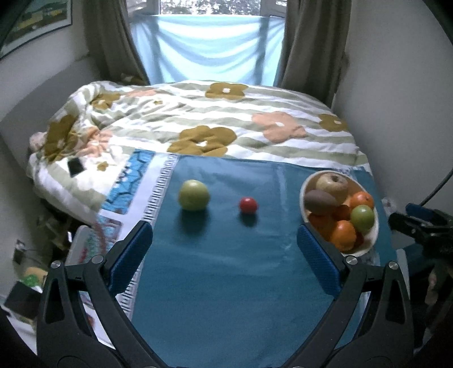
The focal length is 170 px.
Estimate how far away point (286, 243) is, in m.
0.268
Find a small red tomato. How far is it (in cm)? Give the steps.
Pixel: (248, 205)
Opposite edges: (239, 205), (258, 205)
Apparent span = 258 - 239 = 19 px
Physical span: about 3.3 cm
Depth = focal length * physical span / apparent span = 170 * 3.3 / 19 = 29.5 cm
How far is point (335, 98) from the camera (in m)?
1.162
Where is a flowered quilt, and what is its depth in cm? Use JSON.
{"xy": [215, 133], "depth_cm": 76.0}
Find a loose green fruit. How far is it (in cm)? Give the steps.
Pixel: (194, 195)
Opposite edges: (178, 195), (210, 195)
Apparent span = 210 - 178 = 32 px
Physical span: about 5.3 cm
Depth = focal length * physical span / apparent span = 170 * 5.3 / 32 = 28.2 cm
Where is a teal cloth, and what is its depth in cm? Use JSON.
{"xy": [226, 269], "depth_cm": 23.9}
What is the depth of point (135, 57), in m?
1.144
